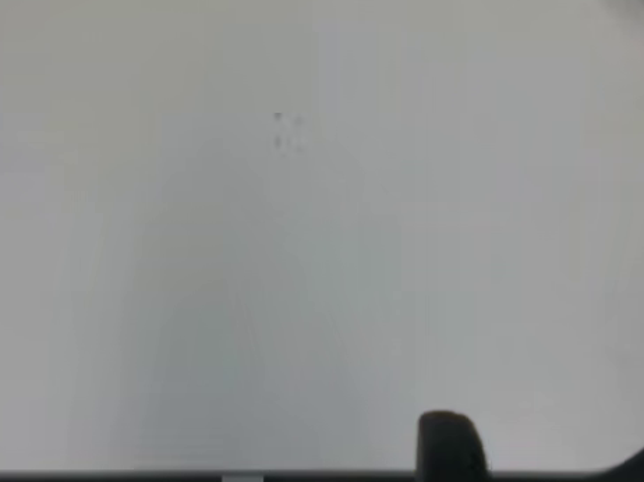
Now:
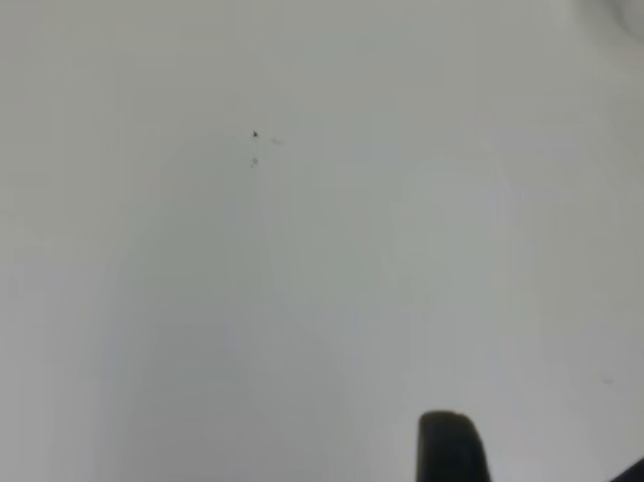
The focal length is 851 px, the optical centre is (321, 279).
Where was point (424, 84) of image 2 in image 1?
[444, 63]
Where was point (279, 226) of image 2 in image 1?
[297, 207]
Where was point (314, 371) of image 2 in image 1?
[331, 351]
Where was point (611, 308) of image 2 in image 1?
[627, 291]
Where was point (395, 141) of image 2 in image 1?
[414, 122]
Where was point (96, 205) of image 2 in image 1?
[118, 185]
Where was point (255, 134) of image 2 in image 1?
[278, 113]
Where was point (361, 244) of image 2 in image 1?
[379, 225]
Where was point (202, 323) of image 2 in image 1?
[221, 303]
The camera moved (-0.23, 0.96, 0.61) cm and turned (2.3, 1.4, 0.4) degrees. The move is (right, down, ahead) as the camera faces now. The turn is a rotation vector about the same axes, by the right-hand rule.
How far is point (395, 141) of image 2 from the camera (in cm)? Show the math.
Match in image 1: (414, 122)
Lens distortion: small
With the camera's turn undone = (414, 122) rotated by (-2.3, -1.4, -0.4) degrees = (391, 157)
Parallax in y = 157 - 141 = 16 px
Pixels from centre = 157 - 279 = -122 px
Depth = (focal length · move down - pixels from centre · move ahead) / parallax = (851 · 0.96 - (-122) · 0.61) / 16 = (816.96 - (-74.42)) / 16 = 891.38 / 16 = 55.7 cm
